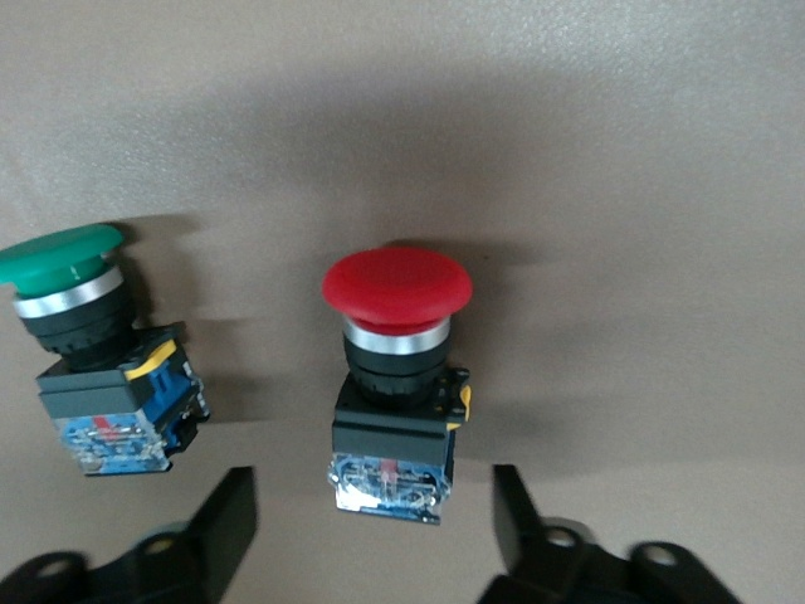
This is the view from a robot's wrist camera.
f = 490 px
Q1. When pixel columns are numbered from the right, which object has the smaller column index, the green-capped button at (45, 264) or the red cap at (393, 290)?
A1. the red cap

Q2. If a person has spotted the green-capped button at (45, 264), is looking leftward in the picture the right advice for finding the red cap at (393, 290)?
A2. no

